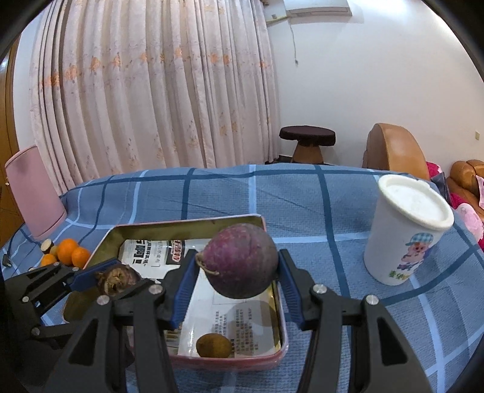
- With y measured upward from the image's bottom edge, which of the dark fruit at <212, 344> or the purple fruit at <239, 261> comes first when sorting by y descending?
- the purple fruit
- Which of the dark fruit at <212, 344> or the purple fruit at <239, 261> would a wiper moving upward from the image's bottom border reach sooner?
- the dark fruit
